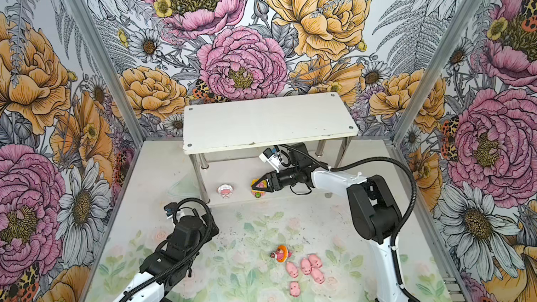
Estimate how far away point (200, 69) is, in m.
1.005
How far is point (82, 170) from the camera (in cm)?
85.3
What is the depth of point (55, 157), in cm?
74.2
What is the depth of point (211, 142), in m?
0.737
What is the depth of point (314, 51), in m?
0.961
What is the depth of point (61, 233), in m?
0.764
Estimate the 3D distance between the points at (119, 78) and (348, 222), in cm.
101.2
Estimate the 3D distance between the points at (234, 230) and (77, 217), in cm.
49.5
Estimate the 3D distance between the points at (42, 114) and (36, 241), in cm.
32.5
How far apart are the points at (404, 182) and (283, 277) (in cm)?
64.9
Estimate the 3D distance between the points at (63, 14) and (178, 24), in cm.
31.8
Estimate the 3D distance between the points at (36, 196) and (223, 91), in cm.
68.8
